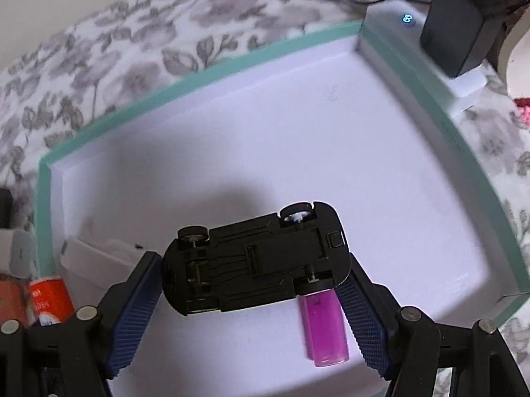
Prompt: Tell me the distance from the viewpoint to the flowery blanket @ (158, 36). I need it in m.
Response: 0.269 m

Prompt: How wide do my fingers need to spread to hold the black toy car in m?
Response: 0.032 m

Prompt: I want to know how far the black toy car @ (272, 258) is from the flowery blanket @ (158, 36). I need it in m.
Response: 0.267 m

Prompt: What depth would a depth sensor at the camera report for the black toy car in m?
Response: 0.098 m

